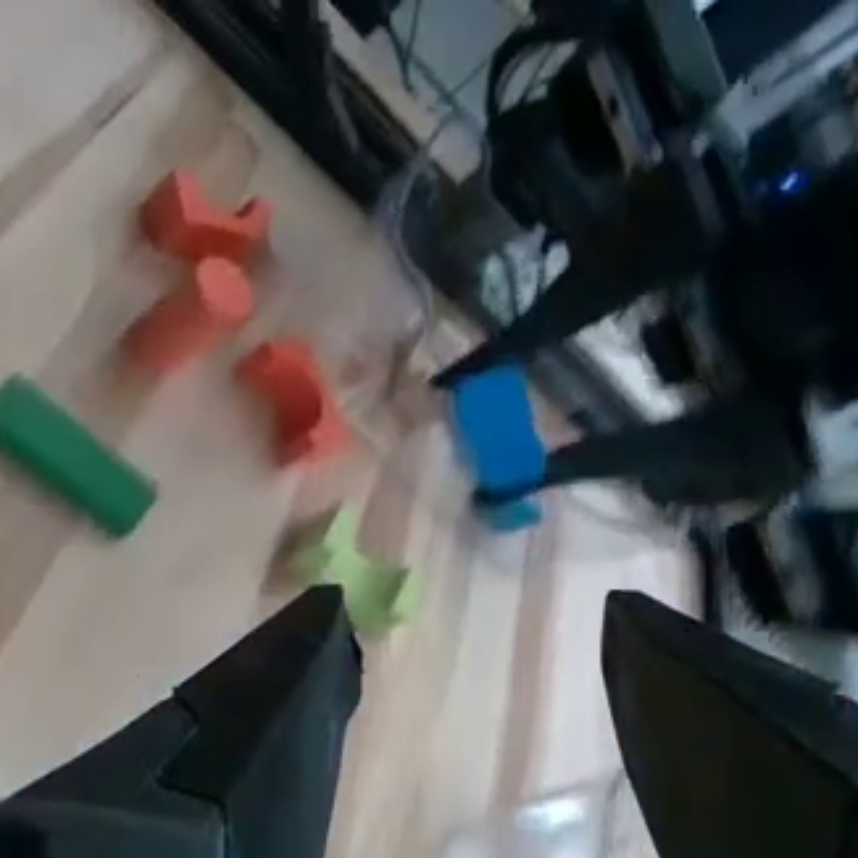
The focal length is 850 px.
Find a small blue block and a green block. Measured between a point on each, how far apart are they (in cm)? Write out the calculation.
Small blue block: at (504, 448), depth: about 20.3 cm
Green block: at (25, 422), depth: about 32.6 cm
Offset in the image plane: about 17.0 cm
Depth offset = 32.6 - 20.3 = 12.3 cm
Distance = sqrt(offset in the image plane^2 + depth offset^2) = sqrt(17.0^2 + 12.3^2) = 21.0 cm
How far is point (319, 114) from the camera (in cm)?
54.1
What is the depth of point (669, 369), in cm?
28.0
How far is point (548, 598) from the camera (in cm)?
57.1
